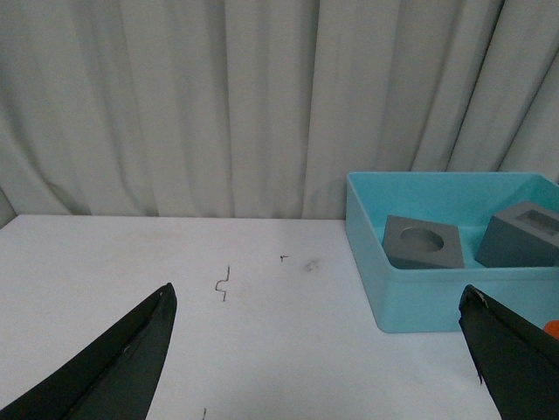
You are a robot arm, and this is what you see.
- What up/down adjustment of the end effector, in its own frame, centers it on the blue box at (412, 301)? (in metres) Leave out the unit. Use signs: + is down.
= +0.200
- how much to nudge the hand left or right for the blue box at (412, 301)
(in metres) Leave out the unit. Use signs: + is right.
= +0.136
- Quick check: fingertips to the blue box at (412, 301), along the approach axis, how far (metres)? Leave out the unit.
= 0.202
